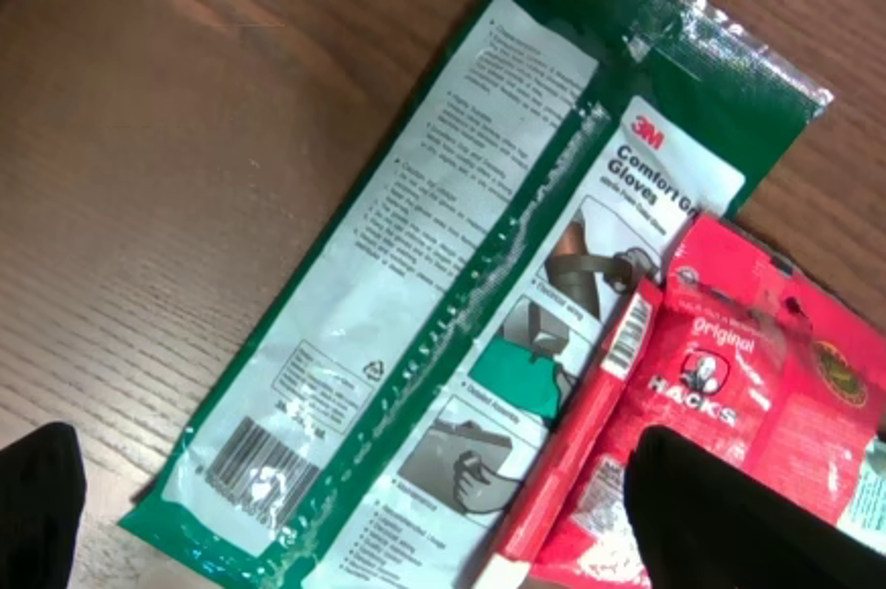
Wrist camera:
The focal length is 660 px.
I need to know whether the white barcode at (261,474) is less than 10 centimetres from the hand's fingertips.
No.
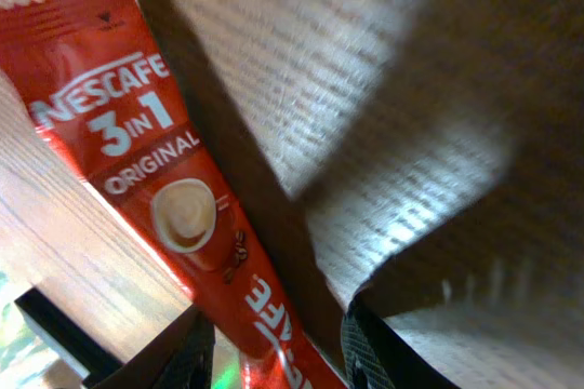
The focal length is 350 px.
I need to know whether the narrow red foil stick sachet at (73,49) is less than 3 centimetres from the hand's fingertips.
No.
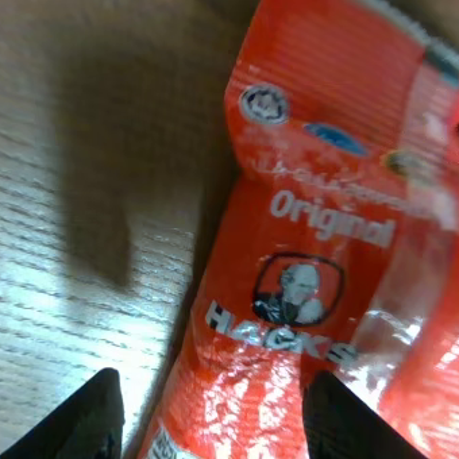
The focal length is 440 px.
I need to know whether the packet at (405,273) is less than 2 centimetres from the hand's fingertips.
No.
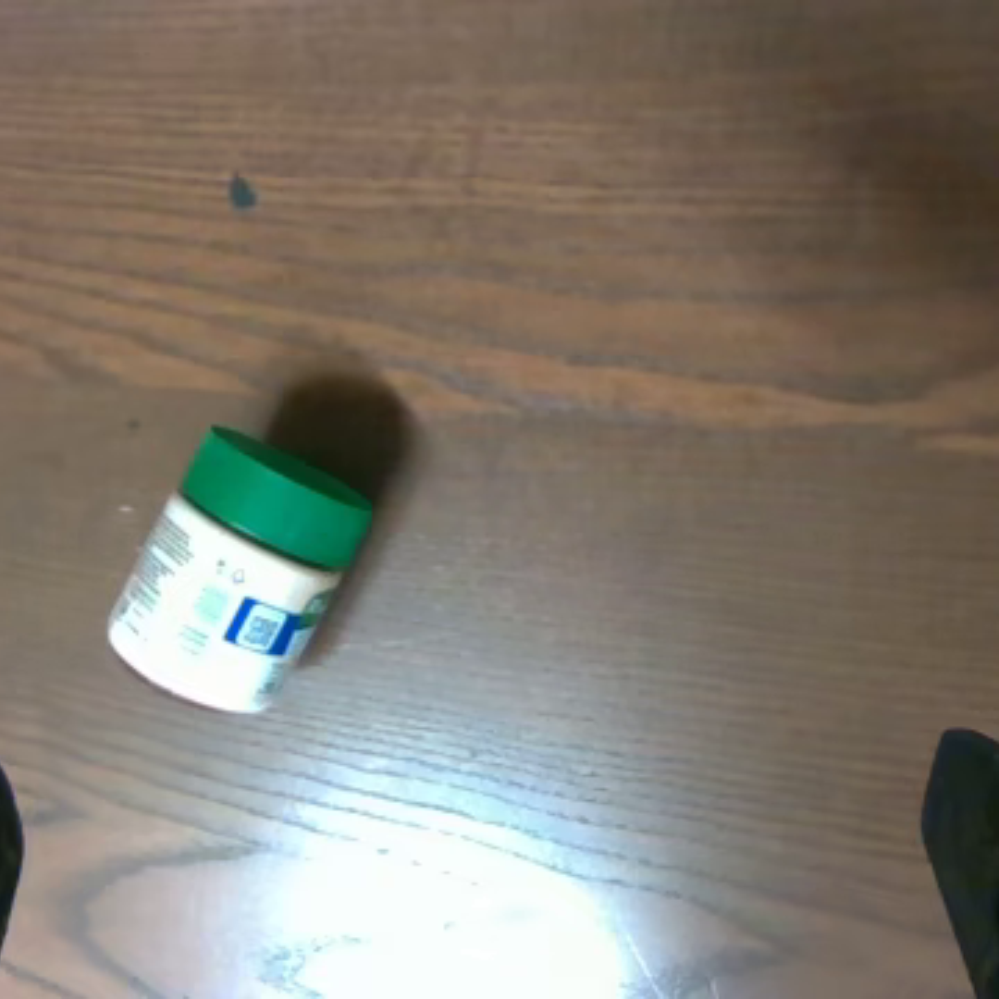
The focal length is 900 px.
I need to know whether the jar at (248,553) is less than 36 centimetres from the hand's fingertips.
Yes.
